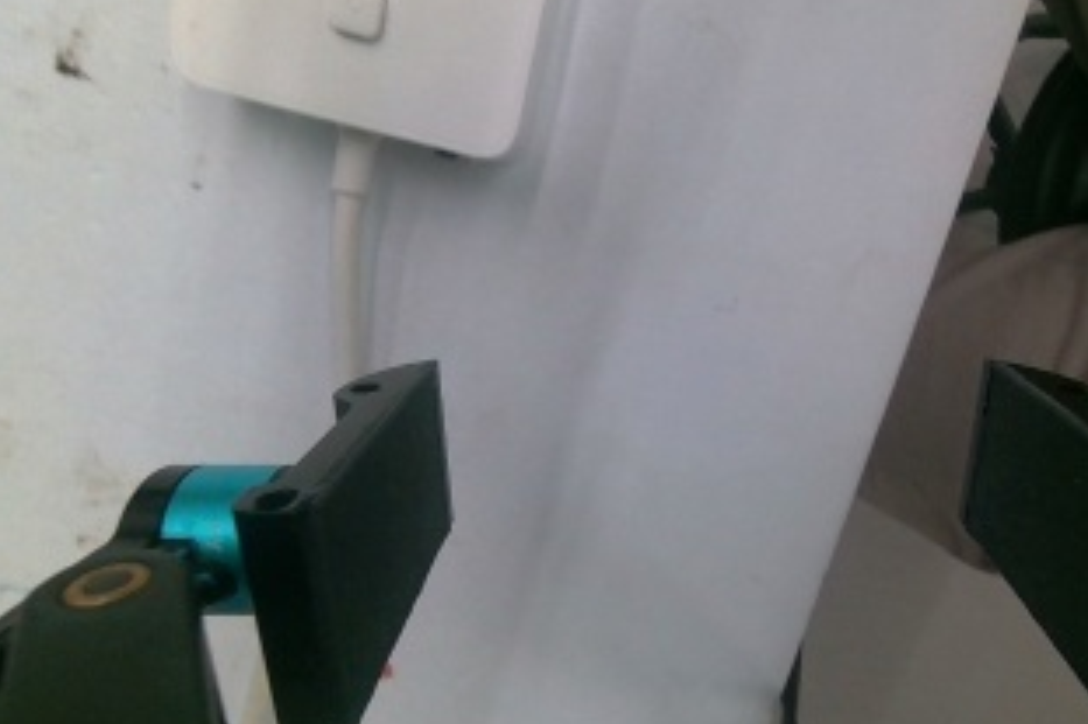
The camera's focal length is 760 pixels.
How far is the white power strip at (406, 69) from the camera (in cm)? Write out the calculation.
Actual size: about 8.4 cm
Endpoints: (180, 69), (530, 69)
Apparent size = 530 - 180 = 350 px
Depth = focal length * actual size / apparent size = 760 * 8.4 / 350 = 18.2 cm
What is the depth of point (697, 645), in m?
0.27
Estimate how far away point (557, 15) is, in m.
0.21
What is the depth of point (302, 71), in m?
0.18
